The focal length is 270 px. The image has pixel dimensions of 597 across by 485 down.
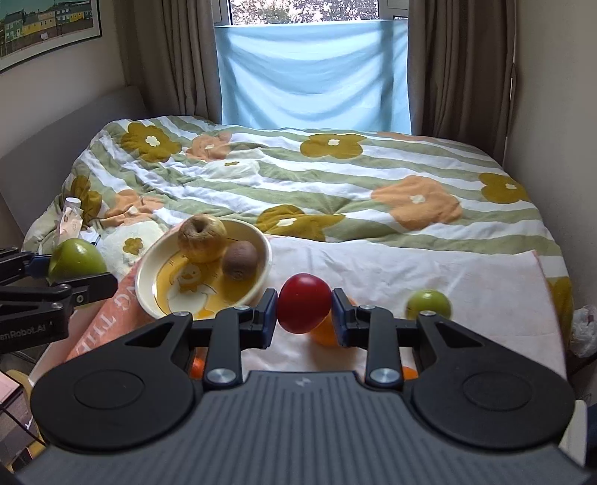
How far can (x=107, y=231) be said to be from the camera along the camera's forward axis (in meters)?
0.811

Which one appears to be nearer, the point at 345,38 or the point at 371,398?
the point at 371,398

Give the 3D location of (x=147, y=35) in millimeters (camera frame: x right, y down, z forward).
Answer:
(-906, -1143, 1153)

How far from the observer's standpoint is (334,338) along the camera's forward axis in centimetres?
27.2

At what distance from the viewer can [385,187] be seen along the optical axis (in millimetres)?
880

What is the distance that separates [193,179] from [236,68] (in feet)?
2.818

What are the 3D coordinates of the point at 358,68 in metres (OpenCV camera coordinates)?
(0.310, -0.875, 1.316)

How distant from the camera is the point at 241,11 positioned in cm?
122.1

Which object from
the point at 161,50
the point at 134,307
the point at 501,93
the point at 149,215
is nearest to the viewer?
the point at 134,307

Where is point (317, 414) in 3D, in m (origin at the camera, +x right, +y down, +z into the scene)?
(0.003, 0.034, 0.043)

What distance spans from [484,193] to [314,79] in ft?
3.551

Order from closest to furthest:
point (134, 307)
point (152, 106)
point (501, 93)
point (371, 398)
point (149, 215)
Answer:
point (371, 398) → point (134, 307) → point (149, 215) → point (501, 93) → point (152, 106)

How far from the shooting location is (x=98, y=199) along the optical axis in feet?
2.818

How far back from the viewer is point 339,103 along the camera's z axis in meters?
1.453

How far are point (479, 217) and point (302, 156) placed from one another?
0.691m

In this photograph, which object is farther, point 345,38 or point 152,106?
point 152,106

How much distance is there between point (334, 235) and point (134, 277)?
482 millimetres

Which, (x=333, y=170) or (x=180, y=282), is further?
(x=333, y=170)

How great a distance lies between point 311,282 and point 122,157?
125.4 cm

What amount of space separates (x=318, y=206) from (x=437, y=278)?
0.522 m

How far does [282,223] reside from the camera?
2.445ft

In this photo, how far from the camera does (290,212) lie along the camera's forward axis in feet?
2.678

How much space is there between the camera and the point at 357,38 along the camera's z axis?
1211 millimetres
